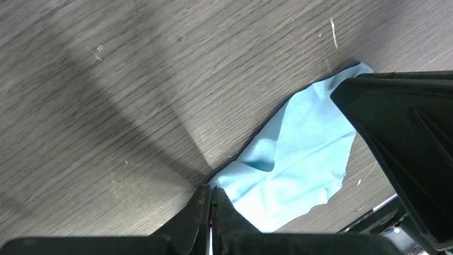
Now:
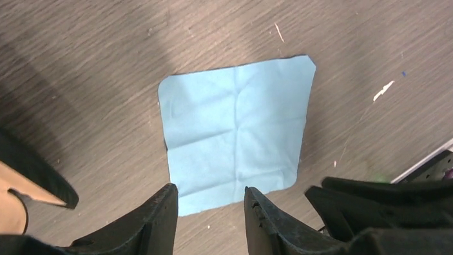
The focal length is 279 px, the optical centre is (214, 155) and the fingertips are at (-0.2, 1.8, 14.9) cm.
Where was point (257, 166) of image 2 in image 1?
[293, 199]
